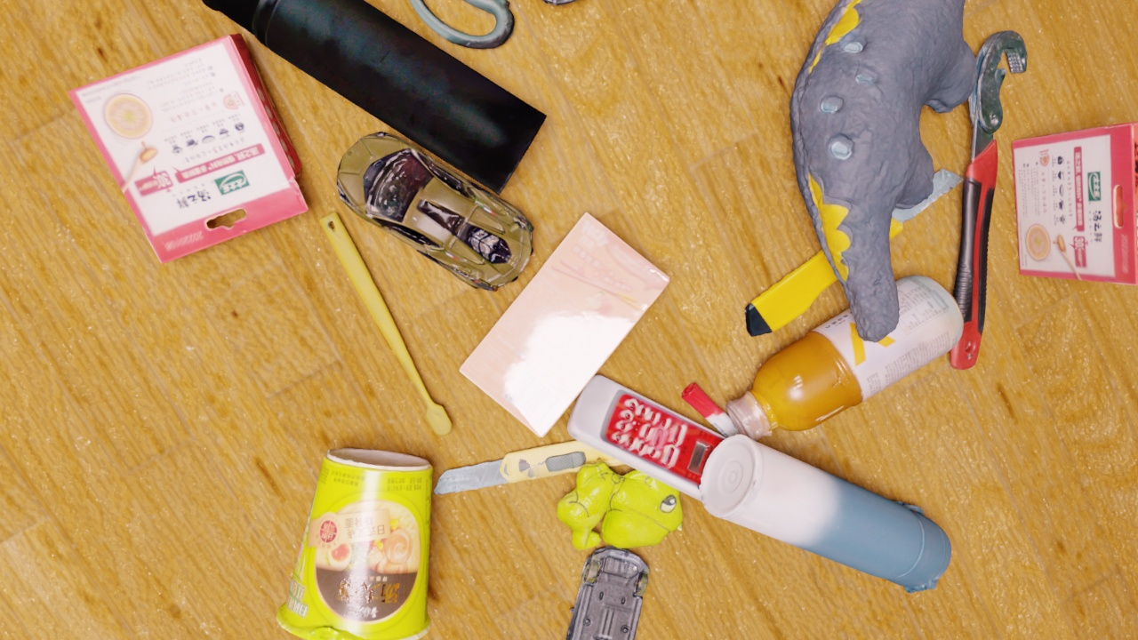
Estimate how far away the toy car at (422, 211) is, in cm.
60.9
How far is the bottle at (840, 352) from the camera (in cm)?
64.2
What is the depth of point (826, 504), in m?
0.605
